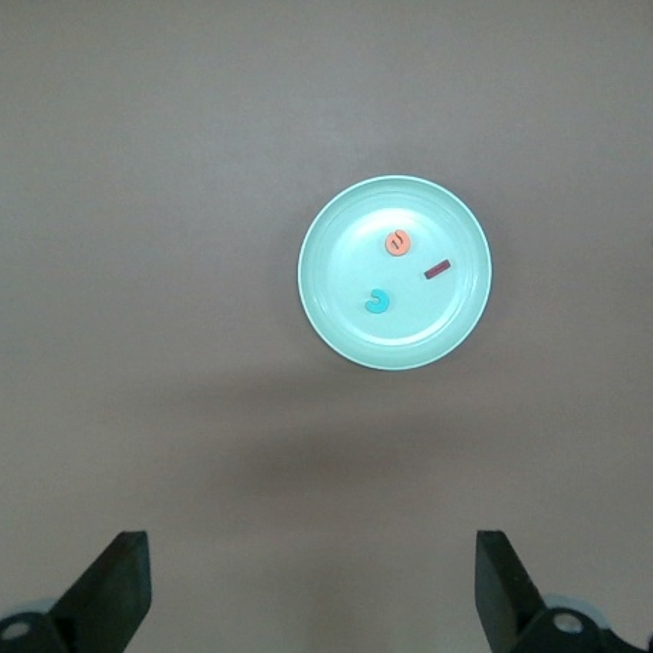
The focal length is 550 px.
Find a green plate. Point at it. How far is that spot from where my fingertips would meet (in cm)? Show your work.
Where the fingertips would meet: at (314, 543), depth ≈ 16.4 cm
Green plate: at (388, 317), depth ≈ 58.8 cm
Ahead = object depth - fingertip depth = 58.8 - 16.4 = 42.4 cm
Right of the fingertips ≈ 5.2 cm
Down from the fingertips ≈ -8.0 cm
Straight-line distance = sqrt(ahead^2 + right^2 + down^2) = sqrt(42.4^2 + 5.2^2 + (-8.0)^2) = 43.5 cm
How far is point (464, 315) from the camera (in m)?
0.579
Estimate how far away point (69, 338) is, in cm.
58.6
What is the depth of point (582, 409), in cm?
62.0
